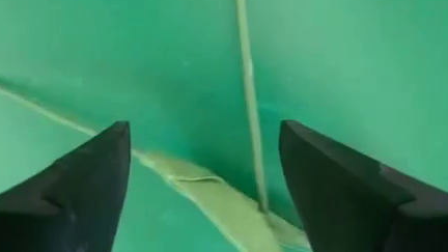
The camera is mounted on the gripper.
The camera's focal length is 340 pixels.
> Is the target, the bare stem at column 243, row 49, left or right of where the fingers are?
right
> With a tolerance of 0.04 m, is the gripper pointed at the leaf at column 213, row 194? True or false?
False.
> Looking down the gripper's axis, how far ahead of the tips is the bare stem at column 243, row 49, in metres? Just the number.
0.073
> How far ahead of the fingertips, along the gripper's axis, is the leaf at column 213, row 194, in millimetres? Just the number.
43
